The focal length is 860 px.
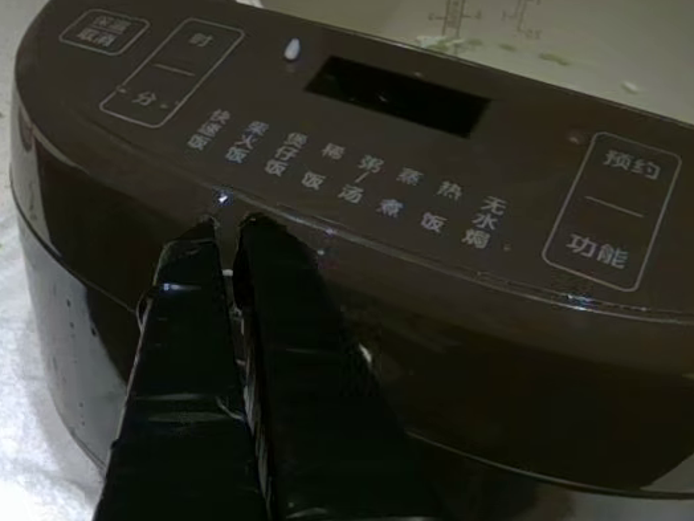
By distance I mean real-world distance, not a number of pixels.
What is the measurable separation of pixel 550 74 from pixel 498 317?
0.33 m

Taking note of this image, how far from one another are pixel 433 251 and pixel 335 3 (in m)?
0.28

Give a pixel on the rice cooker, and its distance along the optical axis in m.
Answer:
[461, 202], 0.194 m

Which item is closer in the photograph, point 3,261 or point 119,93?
point 119,93

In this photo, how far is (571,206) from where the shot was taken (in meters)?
0.20

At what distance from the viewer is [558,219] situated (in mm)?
193

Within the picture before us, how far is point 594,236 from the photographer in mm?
190

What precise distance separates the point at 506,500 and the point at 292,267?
8.8 cm

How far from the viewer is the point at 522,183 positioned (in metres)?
0.20

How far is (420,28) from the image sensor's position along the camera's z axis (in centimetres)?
47.1

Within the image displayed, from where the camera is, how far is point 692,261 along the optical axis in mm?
189

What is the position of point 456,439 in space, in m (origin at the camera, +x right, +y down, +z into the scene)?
(0.021, 0.037, 0.183)

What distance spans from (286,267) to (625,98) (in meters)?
0.37

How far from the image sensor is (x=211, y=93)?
214 mm

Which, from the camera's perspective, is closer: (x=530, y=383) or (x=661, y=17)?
(x=530, y=383)

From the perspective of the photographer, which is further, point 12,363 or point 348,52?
point 12,363

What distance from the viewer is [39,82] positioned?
0.21 metres

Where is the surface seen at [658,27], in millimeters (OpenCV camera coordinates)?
(144, -110, 445)
